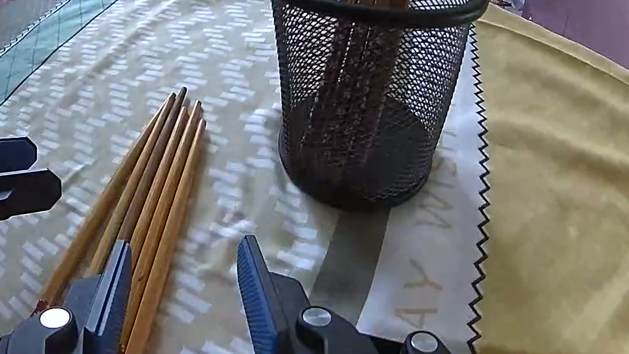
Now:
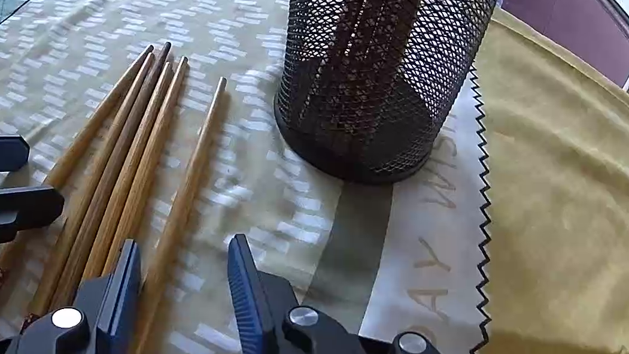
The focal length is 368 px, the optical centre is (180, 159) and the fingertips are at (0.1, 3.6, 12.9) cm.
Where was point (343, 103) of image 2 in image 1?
[334, 139]
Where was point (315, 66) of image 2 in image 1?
[308, 106]
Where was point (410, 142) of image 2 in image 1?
[403, 170]
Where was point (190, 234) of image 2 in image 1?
[199, 265]
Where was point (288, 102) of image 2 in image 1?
[286, 140]
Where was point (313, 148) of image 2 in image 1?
[312, 181]
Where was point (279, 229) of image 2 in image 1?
[278, 257]
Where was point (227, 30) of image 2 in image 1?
[237, 70]
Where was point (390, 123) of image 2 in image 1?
[381, 154]
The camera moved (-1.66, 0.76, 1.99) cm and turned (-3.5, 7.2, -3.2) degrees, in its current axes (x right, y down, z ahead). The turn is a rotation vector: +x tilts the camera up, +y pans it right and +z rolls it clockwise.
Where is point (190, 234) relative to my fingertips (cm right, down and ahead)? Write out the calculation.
Match in image 1: (199, 265)
Lens distortion: small
Without the rotation = (199, 265) rotated by (3.5, -7.2, 3.2) degrees = (148, 241)
Parallax in x = 148 - 190 = -42 px
Pixels from centre = 148 - 180 = -32 px
Depth = (focal length * move right - pixels from centre * move ahead) / parallax = (368 * (-1.66) - (-32) * 1.99) / (-42) = (-610.88 - (-63.68)) / (-42) = -547.2 / (-42) = 13.0 cm
Right of the camera = (x - centre x) * depth / focal length = (190 - 180) * 13.0 / 368 = 0.4 cm
Down from the camera = (y - centre y) * depth / focal length = (234 - 159) * 13.0 / 368 = 2.6 cm
From the fingertips = (right, down, depth) - fingertips = (0.4, 2.6, 13.0) - (0.1, 3.6, 12.9) = (0.3, -1.0, 0.1) cm
Between the fingers? yes
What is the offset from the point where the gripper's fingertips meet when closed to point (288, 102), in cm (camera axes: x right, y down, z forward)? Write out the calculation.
Match in image 1: (286, 140)
Lens distortion: small
Without the rotation = (286, 140) rotated by (3.5, -7.2, 3.2) degrees = (239, 123)
Parallax in x = 239 - 288 = -49 px
Pixels from centre = 239 - 180 = 59 px
Depth = (focal length * move right - pixels from centre * move ahead) / parallax = (368 * (-1.66) - 59 * 1.99) / (-49) = (-610.88 - 117.41) / (-49) = -728.29 / (-49) = 14.9 cm
Right of the camera: about 4.5 cm
Down from the camera: about -2.4 cm
From the fingertips = (right, down, depth) - fingertips = (4.5, -2.4, 14.9) - (0.1, 3.6, 12.9) = (4.4, -6.0, 2.0) cm
Between the fingers? no
